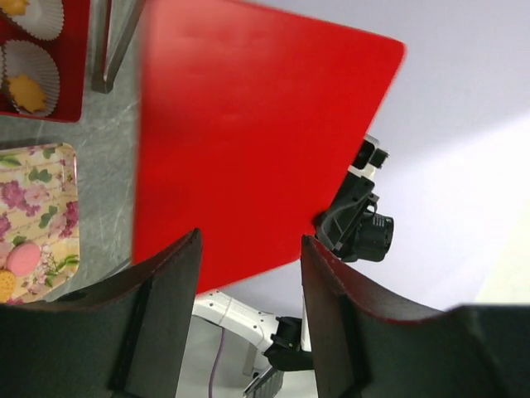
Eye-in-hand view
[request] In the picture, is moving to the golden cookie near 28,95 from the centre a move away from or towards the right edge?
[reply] Away from
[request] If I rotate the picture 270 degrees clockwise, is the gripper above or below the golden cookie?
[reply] Above
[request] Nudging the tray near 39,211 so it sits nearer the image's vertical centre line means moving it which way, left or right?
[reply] Right
